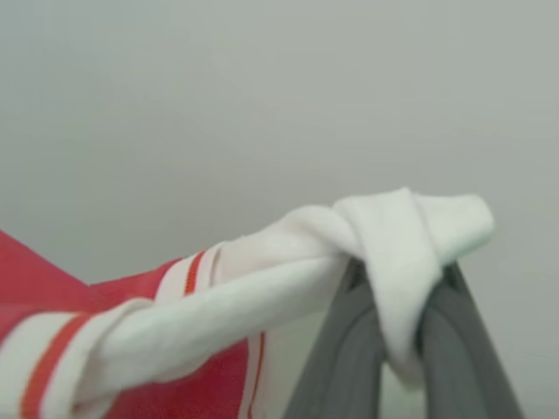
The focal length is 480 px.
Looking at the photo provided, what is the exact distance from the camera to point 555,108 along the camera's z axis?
37.5cm

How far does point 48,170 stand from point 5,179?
0.072 metres

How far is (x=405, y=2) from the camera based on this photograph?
1.274 ft

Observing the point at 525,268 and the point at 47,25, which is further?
the point at 47,25

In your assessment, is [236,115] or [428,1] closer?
[428,1]

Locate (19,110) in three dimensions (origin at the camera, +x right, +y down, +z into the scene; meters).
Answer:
(-0.285, -0.112, 0.599)

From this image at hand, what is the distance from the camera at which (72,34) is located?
20.76 inches

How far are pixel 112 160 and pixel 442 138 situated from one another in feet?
1.211

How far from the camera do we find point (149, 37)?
496 millimetres

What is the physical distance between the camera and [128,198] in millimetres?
598

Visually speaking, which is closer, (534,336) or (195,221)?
(534,336)

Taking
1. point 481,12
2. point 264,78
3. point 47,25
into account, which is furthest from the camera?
point 47,25

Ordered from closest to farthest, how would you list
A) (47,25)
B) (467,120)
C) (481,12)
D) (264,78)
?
(481,12) < (467,120) < (264,78) < (47,25)

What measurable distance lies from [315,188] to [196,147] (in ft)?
0.441

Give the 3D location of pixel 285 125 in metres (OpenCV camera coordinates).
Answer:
(0.006, -0.085, 0.482)

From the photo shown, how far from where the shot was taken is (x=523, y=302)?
0.470 metres

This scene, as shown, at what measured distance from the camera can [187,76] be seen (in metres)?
0.499

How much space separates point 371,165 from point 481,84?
0.134 meters

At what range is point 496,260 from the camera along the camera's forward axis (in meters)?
0.460

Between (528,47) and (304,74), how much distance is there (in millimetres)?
207

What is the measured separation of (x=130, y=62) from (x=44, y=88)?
11.6 centimetres

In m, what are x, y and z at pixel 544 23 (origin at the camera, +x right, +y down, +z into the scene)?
(0.218, -0.158, 0.351)

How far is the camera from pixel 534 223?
42.8cm
